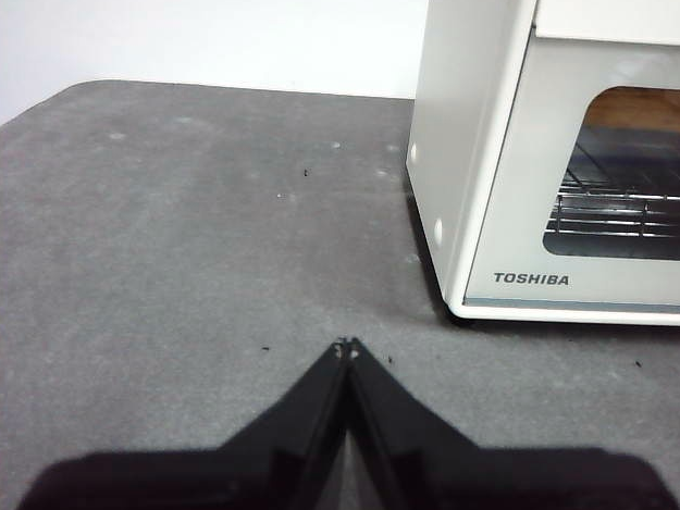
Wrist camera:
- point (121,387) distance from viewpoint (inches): 10.1
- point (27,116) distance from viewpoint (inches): 22.3
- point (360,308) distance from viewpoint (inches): 12.4
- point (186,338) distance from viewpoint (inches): 11.3
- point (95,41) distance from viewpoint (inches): 26.6
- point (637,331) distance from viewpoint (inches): 12.2
